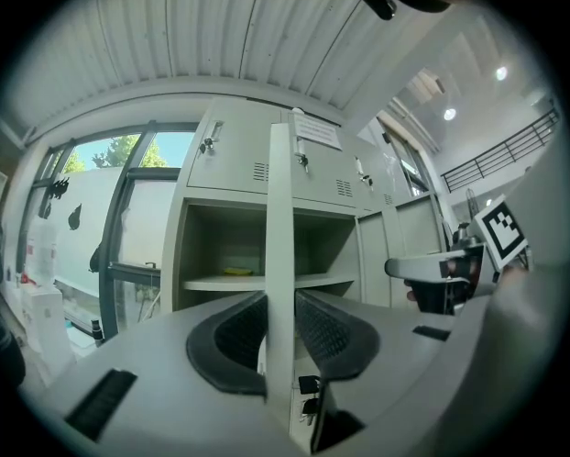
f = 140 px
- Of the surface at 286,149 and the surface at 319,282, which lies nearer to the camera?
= surface at 286,149
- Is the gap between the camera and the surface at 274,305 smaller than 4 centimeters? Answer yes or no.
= No.
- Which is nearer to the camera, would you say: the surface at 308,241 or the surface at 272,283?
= surface at 272,283
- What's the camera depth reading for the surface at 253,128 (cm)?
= 41.4
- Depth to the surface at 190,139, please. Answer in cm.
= 109.7
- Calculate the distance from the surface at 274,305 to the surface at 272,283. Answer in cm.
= 1.8
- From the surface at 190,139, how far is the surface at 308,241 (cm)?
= 151.6
